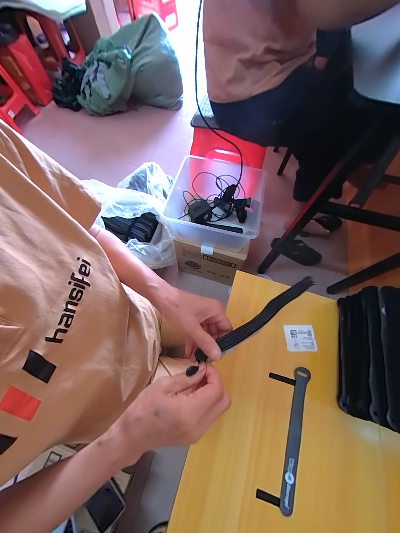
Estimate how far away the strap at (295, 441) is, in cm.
31.9
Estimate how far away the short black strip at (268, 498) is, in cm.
28.7
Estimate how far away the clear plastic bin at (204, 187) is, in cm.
71.7
